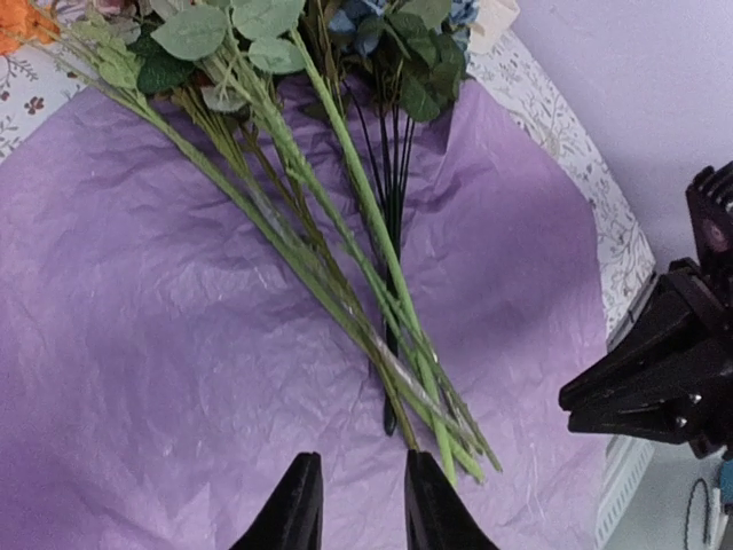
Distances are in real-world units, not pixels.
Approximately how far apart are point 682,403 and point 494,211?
239mm

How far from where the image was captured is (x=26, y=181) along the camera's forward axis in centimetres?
17.5

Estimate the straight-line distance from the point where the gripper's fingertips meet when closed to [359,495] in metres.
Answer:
0.138

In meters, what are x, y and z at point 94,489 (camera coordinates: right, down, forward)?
(-0.133, 0.109, 0.141)

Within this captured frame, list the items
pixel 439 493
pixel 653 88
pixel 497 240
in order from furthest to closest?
pixel 653 88 → pixel 497 240 → pixel 439 493

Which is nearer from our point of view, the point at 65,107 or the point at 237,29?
the point at 237,29

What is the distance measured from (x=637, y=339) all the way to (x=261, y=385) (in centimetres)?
19.3

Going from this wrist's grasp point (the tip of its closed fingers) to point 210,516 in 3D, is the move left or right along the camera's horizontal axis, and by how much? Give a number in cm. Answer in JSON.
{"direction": "left", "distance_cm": 8.0}

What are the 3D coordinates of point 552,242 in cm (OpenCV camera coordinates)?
(19.8, -2.9, 37.6)

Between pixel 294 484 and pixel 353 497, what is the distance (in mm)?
156

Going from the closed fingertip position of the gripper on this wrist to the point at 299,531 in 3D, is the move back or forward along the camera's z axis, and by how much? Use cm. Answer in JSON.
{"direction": "back", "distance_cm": 3.0}

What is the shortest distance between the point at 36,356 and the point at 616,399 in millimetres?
282

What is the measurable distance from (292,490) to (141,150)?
23.0 cm

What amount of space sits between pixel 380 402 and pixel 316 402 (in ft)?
0.138

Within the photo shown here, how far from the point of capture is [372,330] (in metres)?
0.219

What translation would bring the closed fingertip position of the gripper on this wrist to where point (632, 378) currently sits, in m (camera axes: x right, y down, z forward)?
(0.120, -0.003, 0.048)

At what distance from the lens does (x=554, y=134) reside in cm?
48.5

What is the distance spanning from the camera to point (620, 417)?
152 millimetres

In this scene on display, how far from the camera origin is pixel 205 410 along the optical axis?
0.609 feet

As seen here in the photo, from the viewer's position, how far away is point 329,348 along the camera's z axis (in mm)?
230

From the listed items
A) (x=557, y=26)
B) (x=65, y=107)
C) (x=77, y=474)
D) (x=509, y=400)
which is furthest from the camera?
(x=557, y=26)

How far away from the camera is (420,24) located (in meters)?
0.266

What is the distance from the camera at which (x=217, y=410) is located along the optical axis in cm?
18.8

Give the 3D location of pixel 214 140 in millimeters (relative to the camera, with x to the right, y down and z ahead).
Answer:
(-87, -76, 209)

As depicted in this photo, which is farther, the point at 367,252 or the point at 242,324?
the point at 367,252

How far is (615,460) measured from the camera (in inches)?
12.47

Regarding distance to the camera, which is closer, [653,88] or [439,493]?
[439,493]
